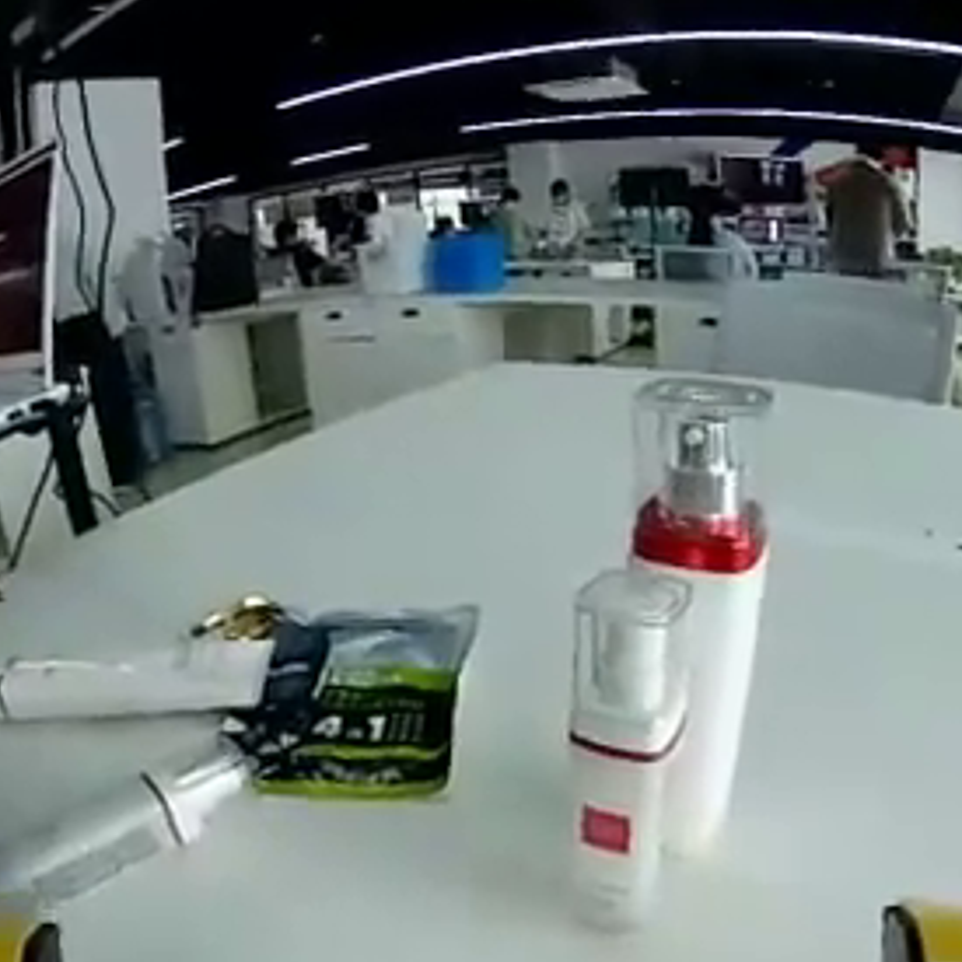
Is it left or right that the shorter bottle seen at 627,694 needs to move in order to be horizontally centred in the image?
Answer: left
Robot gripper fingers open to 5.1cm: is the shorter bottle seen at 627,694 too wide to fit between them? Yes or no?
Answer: no
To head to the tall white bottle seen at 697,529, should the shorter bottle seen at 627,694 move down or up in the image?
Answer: up
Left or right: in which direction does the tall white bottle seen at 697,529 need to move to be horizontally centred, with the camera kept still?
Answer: left
